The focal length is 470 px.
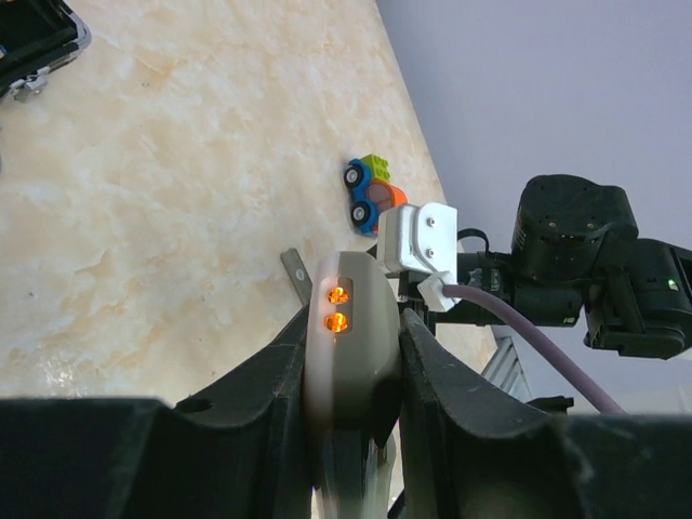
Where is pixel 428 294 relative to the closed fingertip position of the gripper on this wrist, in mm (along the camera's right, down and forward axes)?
(46, 1, 127)

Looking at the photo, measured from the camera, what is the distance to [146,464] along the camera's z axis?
3.5 cm

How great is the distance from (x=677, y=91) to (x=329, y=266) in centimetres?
79.7

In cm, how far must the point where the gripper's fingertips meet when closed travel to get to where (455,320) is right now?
22.5

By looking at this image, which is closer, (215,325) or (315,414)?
(315,414)

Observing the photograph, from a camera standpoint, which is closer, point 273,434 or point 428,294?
point 273,434

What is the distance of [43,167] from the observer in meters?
0.289

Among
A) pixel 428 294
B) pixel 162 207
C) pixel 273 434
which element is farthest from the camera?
pixel 162 207

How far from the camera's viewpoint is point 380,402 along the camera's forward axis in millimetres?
98

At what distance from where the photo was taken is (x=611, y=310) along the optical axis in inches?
12.32

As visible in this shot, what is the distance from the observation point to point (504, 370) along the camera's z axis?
82.3 cm

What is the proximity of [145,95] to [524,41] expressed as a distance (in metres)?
0.656

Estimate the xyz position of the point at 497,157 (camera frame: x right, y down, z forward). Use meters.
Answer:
(0.274, -0.184, 0.834)

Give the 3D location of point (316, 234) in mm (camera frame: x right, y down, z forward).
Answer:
(-31, -27, 495)

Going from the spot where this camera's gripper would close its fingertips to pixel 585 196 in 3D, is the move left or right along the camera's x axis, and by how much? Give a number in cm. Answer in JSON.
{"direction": "right", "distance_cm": 14.8}

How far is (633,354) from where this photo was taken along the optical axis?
319 millimetres

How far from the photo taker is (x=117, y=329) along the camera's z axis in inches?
11.77

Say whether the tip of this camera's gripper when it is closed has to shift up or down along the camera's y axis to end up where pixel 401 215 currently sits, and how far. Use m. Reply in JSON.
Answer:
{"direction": "up", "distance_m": 0.045}

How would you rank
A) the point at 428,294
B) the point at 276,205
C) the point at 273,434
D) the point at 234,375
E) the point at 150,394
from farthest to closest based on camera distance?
the point at 276,205 > the point at 150,394 > the point at 428,294 > the point at 234,375 > the point at 273,434

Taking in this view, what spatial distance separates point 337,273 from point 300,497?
0.162ft

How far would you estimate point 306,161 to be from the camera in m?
0.519

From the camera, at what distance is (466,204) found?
0.880 m

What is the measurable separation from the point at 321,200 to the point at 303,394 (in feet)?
1.431

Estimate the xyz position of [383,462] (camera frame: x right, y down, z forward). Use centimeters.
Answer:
(0.9, 4.8, 11.0)

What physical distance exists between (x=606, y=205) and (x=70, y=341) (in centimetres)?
33.2

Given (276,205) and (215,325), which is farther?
(276,205)

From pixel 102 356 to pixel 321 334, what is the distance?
23.8 cm
